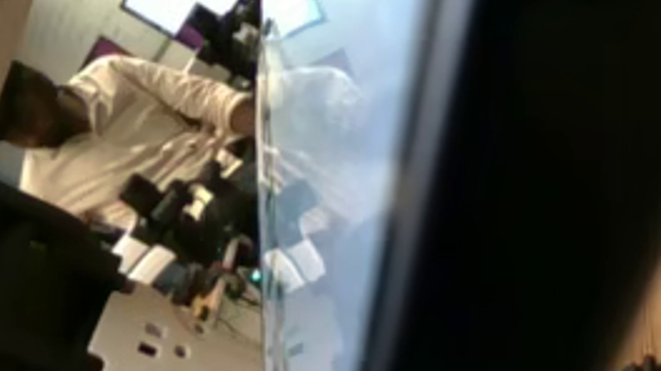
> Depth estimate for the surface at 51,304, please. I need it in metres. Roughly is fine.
Roughly 0.37 metres.
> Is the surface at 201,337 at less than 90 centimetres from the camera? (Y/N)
Y.
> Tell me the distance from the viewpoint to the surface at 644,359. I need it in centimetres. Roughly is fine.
Roughly 56 centimetres.
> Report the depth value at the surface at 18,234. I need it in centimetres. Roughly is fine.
Roughly 37 centimetres.
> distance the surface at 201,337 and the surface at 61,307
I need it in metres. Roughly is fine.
Roughly 0.06 metres.
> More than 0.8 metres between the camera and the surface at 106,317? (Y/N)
N.
